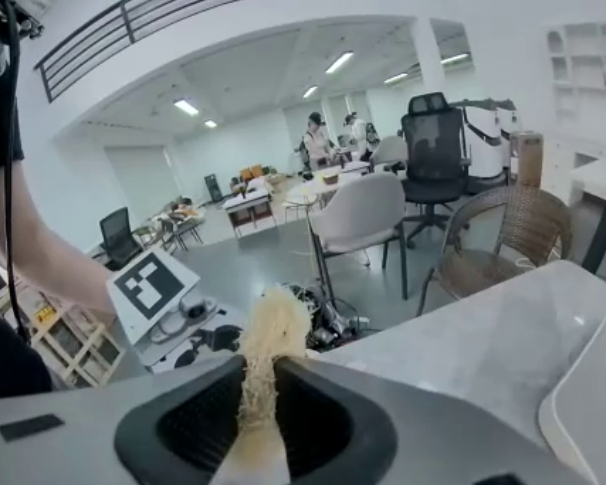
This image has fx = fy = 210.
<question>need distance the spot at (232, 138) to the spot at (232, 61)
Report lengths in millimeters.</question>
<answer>2231</answer>
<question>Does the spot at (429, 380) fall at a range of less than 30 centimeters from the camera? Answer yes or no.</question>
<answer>Yes</answer>
